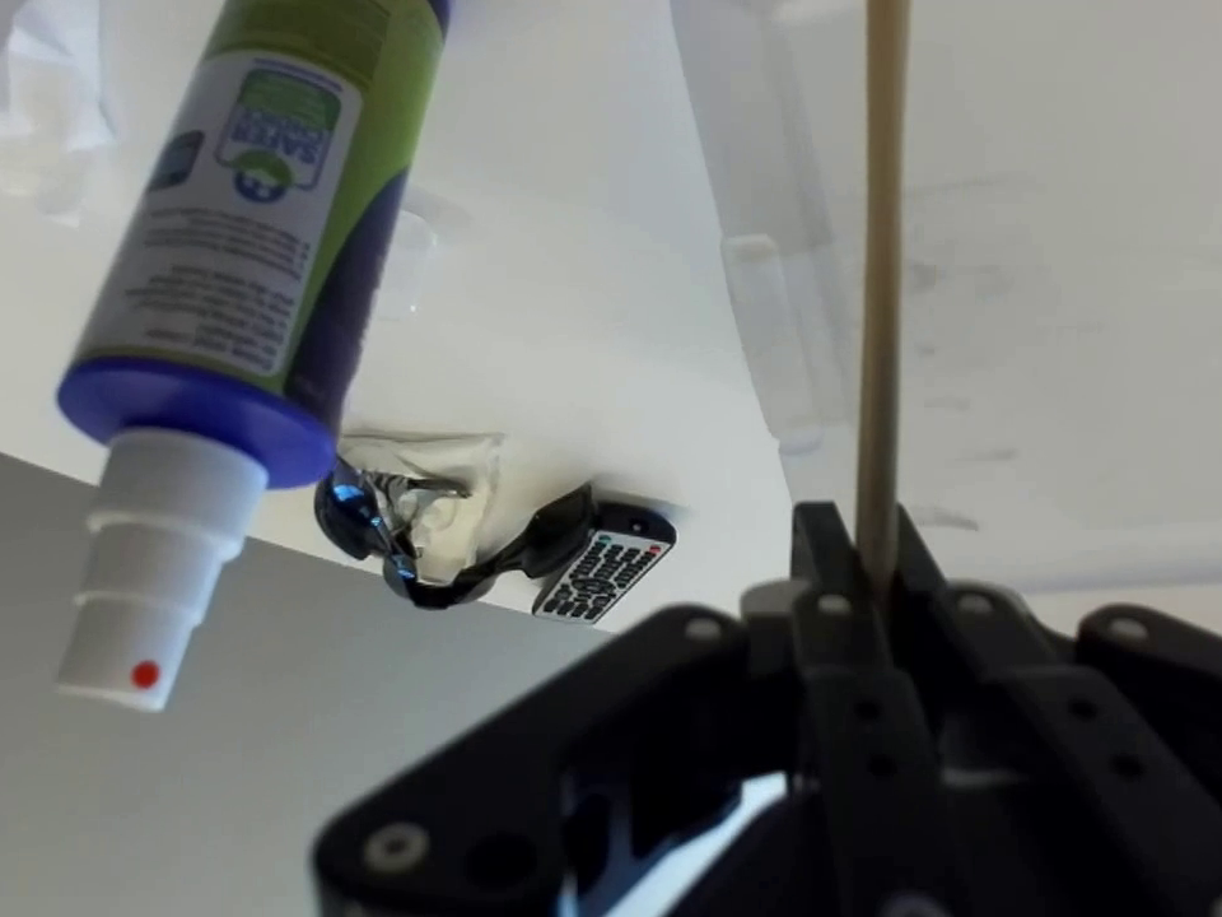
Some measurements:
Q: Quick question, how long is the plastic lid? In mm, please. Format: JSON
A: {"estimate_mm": 49}
